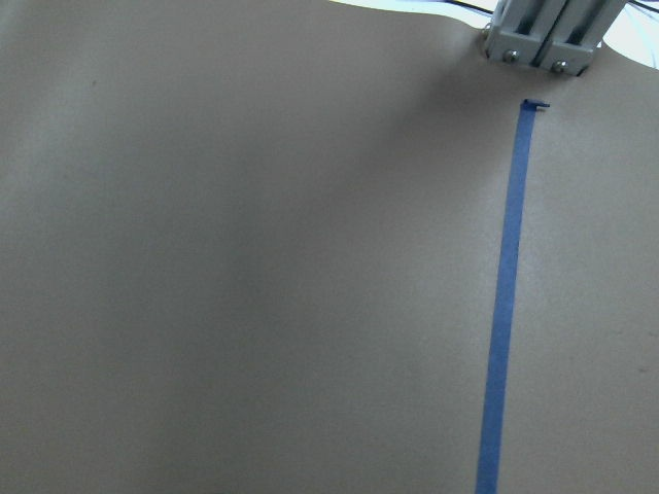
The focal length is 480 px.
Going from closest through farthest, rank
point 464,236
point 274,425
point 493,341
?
point 274,425, point 493,341, point 464,236

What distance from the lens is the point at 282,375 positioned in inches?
9.38

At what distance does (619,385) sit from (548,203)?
107mm

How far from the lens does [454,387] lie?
239mm

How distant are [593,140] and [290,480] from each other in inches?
10.60

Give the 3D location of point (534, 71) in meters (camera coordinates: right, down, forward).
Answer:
(0.139, -0.118, 0.323)

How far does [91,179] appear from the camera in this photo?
280 mm

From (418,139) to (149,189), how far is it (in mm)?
166

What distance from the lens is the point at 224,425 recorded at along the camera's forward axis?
0.228 metres

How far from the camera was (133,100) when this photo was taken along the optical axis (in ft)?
0.997

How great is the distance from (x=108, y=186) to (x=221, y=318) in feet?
0.351

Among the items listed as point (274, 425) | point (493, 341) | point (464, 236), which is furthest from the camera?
point (464, 236)

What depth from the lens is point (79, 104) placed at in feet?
0.987

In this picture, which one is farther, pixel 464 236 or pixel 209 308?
pixel 464 236

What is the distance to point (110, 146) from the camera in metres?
0.289

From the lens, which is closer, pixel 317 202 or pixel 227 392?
pixel 227 392

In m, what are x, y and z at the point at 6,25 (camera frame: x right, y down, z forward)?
(-0.223, -0.152, 0.325)

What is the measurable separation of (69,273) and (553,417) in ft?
0.857

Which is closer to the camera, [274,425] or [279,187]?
[274,425]

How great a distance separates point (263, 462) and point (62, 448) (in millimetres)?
94

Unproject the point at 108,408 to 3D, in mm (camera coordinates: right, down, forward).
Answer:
(-107, 79, 230)

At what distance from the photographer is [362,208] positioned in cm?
27.9

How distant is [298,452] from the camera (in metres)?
0.224
